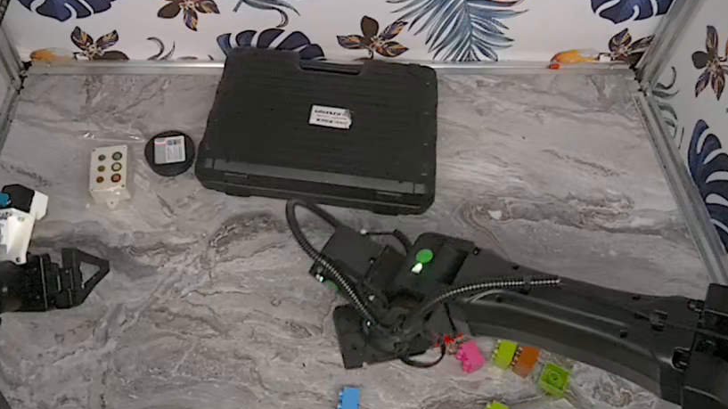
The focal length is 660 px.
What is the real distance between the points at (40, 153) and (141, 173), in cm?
18.5
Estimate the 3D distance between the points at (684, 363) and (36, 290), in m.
0.63
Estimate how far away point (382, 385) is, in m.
0.88
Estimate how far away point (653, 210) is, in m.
1.05
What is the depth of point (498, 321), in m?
0.54
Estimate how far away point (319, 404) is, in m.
0.86
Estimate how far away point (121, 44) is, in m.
1.26
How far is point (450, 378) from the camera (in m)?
0.88
